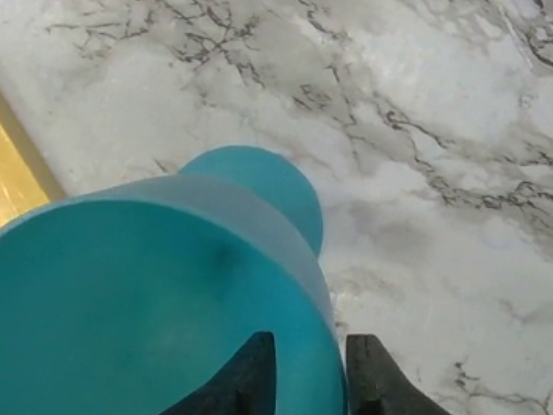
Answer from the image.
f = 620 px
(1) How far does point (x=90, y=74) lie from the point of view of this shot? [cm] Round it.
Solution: 28 cm from the camera.
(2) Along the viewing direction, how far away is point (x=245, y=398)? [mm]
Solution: Approximately 104 mm.
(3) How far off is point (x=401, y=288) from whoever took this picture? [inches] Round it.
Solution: Looks like 11 in.
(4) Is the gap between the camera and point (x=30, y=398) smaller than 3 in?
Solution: No.
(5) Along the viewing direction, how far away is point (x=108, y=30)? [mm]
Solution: I'd say 276 mm.
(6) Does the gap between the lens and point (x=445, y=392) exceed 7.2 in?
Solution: Yes.
